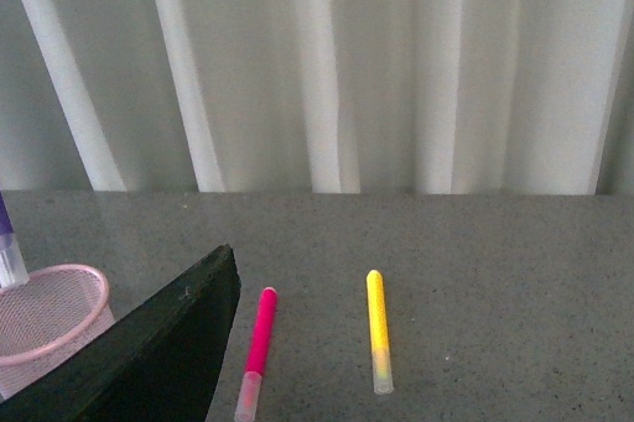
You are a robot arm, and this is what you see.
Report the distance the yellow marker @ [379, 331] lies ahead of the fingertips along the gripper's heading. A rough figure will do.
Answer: 0.22 m.
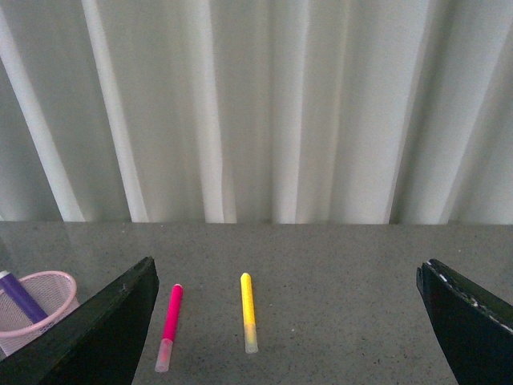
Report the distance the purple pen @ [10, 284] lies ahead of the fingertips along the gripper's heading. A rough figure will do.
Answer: 0.17 m.
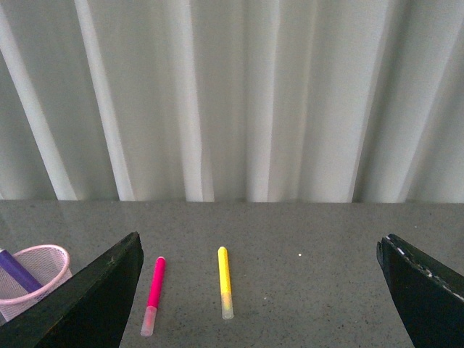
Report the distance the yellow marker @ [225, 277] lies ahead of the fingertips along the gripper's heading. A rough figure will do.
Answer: 0.23 m.
